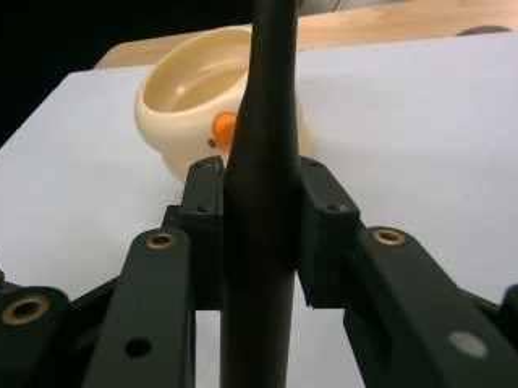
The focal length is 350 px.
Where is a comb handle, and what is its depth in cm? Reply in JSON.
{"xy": [259, 201], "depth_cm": 8.7}
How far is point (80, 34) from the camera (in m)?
1.152
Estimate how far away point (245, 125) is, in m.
0.088
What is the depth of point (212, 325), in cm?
21.9
